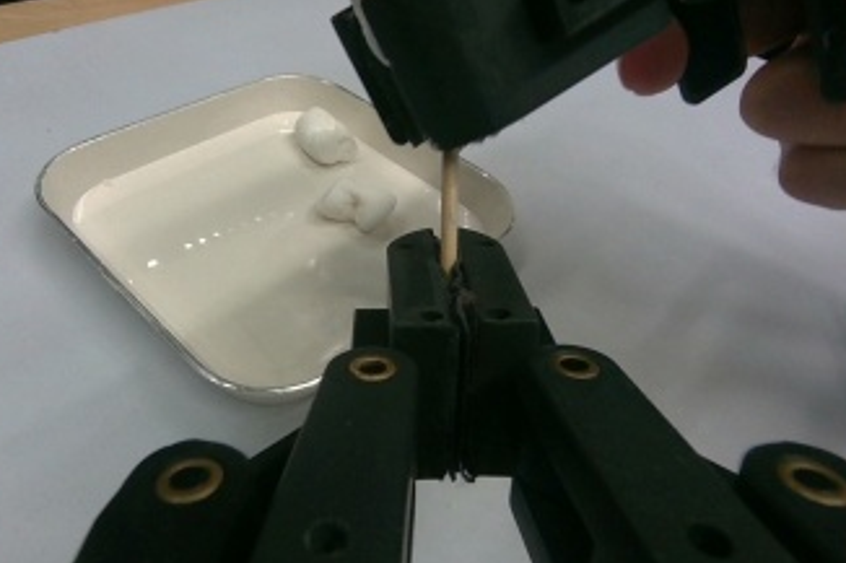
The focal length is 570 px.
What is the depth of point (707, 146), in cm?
33.1
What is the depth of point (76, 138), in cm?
26.3
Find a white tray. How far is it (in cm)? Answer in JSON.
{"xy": [182, 195], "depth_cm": 24.2}
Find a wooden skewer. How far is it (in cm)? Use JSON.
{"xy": [450, 258], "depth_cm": 9.6}
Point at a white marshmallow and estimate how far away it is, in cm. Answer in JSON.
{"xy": [356, 201], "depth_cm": 24.7}
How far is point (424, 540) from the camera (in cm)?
15.8
